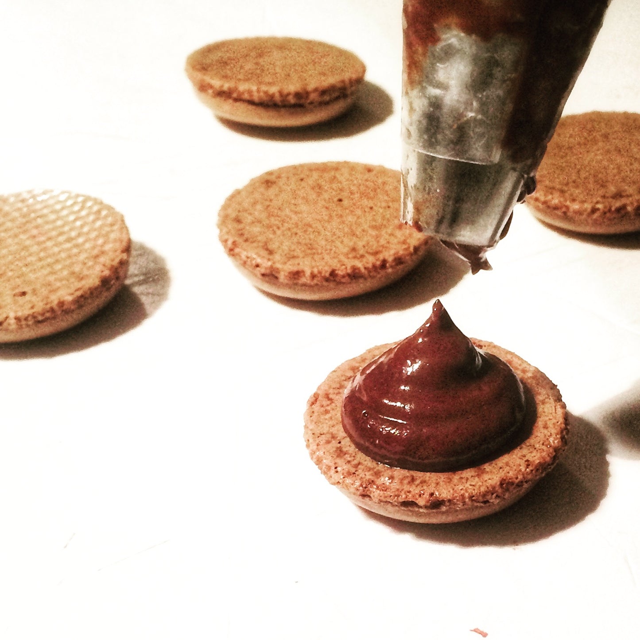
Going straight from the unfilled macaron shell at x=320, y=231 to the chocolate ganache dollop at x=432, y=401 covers 3 inches.
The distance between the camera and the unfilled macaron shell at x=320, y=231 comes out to 9 inches.
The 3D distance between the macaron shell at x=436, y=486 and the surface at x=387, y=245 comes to 3 inches.
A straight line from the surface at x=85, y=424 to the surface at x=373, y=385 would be 2 inches long.
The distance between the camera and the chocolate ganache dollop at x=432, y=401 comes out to 6 inches.
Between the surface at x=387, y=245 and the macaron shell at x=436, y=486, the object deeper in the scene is the surface at x=387, y=245.
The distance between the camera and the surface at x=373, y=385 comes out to 6 inches.
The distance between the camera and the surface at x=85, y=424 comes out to 7 inches.
